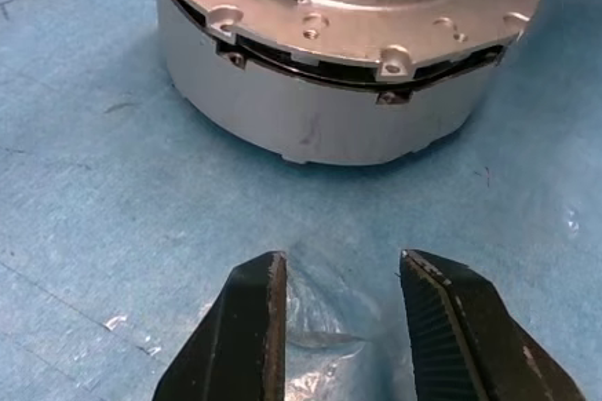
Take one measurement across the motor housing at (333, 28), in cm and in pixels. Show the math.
Real span: about 8.6 cm
Endpoints: (159, 28), (528, 28)
Apparent span = 528 - 159 = 369 px
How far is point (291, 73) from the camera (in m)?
0.114
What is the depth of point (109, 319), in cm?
11.1
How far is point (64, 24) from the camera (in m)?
0.161
